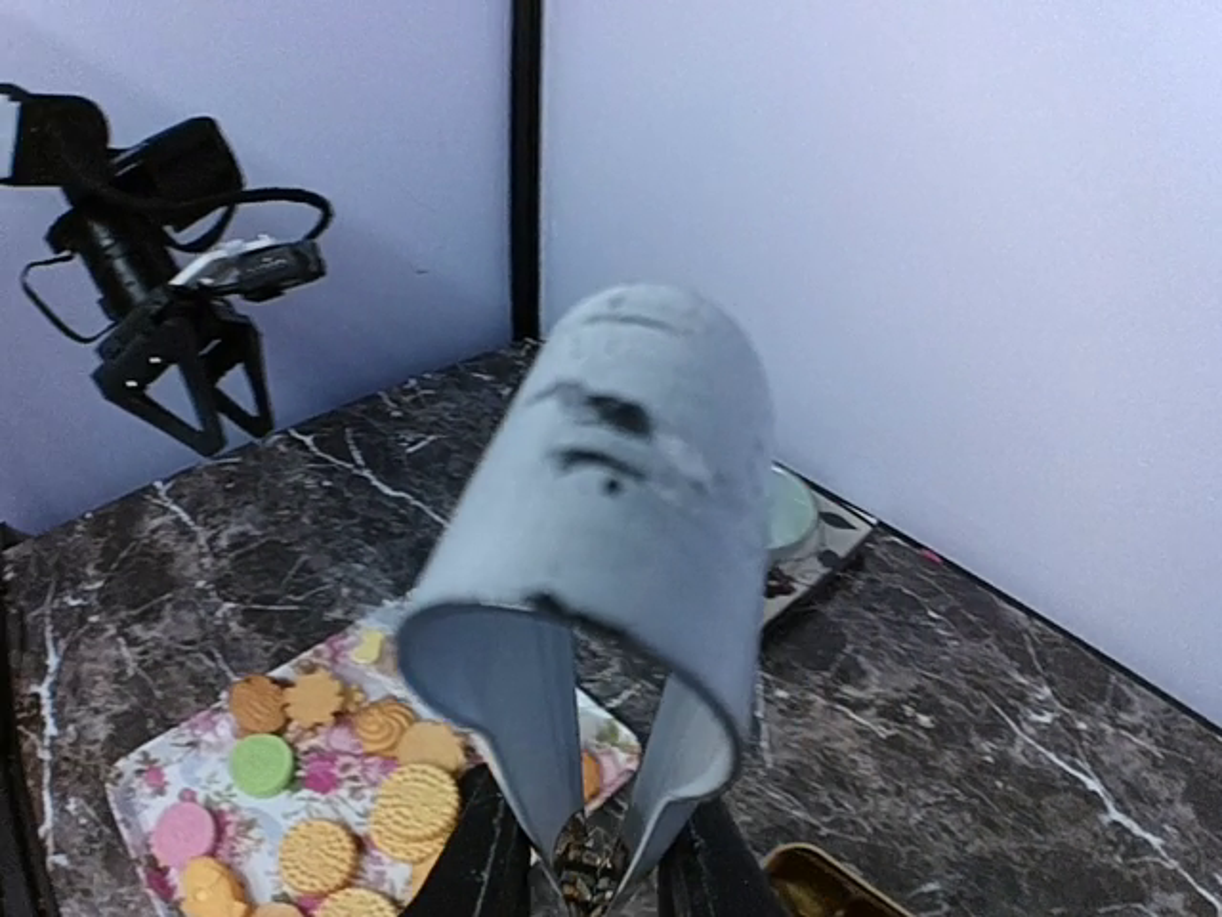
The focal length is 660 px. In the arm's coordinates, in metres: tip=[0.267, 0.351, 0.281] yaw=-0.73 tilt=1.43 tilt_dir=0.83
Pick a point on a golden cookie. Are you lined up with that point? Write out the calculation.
Golden cookie: pixel (430, 744)
Going straight down, the gripper lands at: (595, 792)
Offset right in the image ≈ -0.084 m
Offset up in the image ≈ 0.154 m
Image right, in the arm's axes = (cos(yaw), sin(yaw)) = (cos(-0.73), sin(-0.73)) = (0.745, -0.667)
Image up, in the arm's axes = (-sin(yaw), cos(yaw)) = (0.667, 0.745)
Move = offset right · image right + offset up · image up = -0.084 · (0.745, -0.667) + 0.154 · (0.667, 0.745) = (0.040, 0.171) m
Target = tip + move = (0.267, 0.351) + (0.040, 0.171) = (0.307, 0.522) m
Distance to move = √(0.040² + 0.171²) = 0.176 m
Lined up (within 0.02 m)? 0.176 ≥ 0.02, so no
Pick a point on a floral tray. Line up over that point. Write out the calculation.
Floral tray: pixel (184, 763)
Going straight down, the gripper lands at: (595, 792)
Offset right in the image ≈ -0.252 m
Offset up in the image ≈ 0.121 m
Image right, in the arm's axes = (cos(yaw), sin(yaw)) = (cos(-0.73), sin(-0.73)) = (0.745, -0.667)
Image up, in the arm's axes = (-sin(yaw), cos(yaw)) = (0.667, 0.745)
Move = offset right · image right + offset up · image up = -0.252 · (0.745, -0.667) + 0.121 · (0.667, 0.745) = (-0.107, 0.258) m
Target = tip + move = (0.267, 0.351) + (-0.107, 0.258) = (0.160, 0.609) m
Distance to move = √((-0.107)² + 0.258²) = 0.279 m
Lined up before moving (within 0.02 m)? 0.279 ≥ 0.02, so no
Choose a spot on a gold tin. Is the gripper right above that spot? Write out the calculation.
Gold tin: pixel (812, 883)
Going straight down, the gripper lands at: (595, 792)
Offset right in the image ≈ 0.126 m
Offset up in the image ≈ 0.060 m (measured in the arm's xy plane; from this camera angle, the point appears below the landing spot)
Image right, in the arm's axes = (cos(yaw), sin(yaw)) = (cos(-0.73), sin(-0.73)) = (0.745, -0.667)
Image up, in the arm's axes = (-sin(yaw), cos(yaw)) = (0.667, 0.745)
Move = offset right · image right + offset up · image up = 0.126 · (0.745, -0.667) + 0.060 · (0.667, 0.745) = (0.134, -0.039) m
Target = tip + move = (0.267, 0.351) + (0.134, -0.039) = (0.401, 0.312) m
Distance to move = √(0.134² + (-0.039)²) = 0.140 m
Lined up (within 0.02 m)? 0.140 ≥ 0.02, so no
